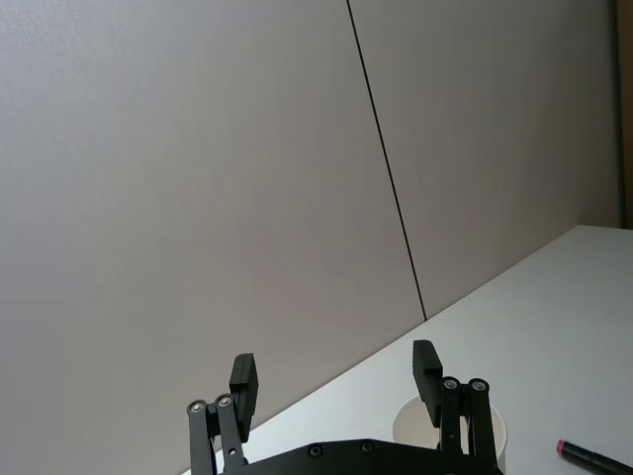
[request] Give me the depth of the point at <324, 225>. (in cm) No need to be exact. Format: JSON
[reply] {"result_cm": 54}
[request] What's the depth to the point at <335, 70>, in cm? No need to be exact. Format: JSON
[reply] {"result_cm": 52}
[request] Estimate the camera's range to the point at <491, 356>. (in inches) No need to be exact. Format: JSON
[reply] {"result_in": 21}
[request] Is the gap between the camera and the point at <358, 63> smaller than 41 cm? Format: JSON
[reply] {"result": false}
